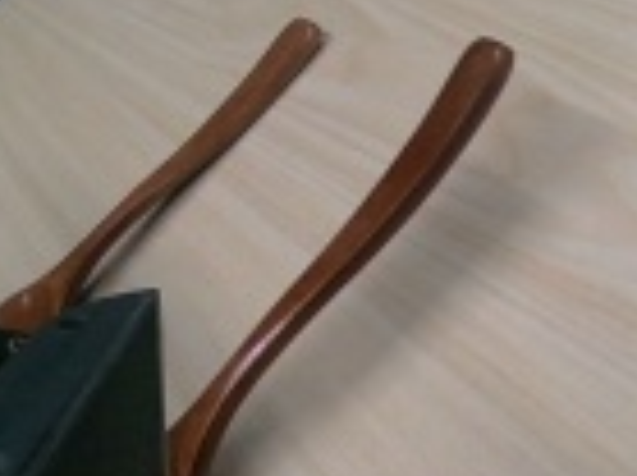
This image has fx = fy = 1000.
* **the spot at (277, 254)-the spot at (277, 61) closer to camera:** spot at (277, 254)
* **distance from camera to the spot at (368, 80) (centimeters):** 30.2
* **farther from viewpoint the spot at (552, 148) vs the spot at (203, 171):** spot at (203, 171)
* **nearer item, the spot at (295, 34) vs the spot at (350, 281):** spot at (350, 281)
